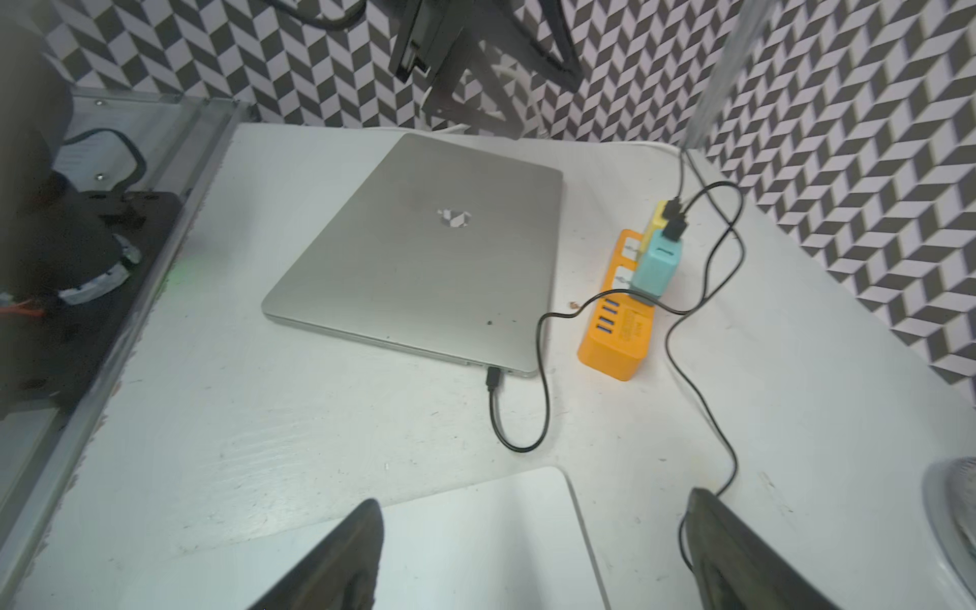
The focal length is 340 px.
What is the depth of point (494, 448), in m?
0.238
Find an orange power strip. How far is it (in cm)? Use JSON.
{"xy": [615, 344], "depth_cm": 27.2}
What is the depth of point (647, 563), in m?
0.206
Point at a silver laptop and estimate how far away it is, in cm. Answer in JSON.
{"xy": [425, 272], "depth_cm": 31.8}
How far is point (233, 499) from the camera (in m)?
0.196
